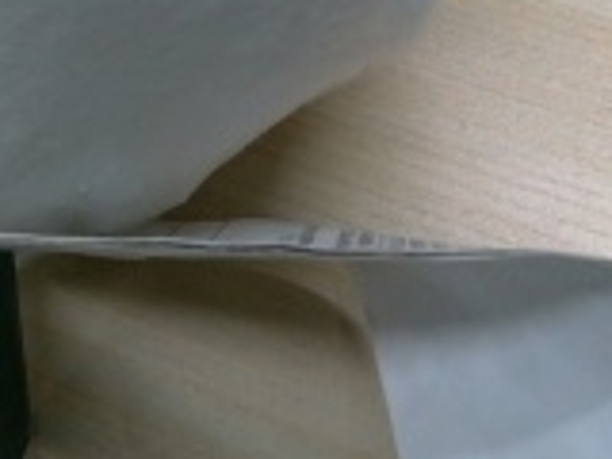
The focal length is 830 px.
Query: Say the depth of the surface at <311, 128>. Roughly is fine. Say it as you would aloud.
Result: Twelve centimetres.
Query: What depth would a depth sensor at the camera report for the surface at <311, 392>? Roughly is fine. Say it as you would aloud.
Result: Eleven centimetres.
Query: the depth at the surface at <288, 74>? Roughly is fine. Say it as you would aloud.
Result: Eight centimetres.
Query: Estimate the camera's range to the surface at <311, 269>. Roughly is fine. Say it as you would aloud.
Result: Eleven centimetres.
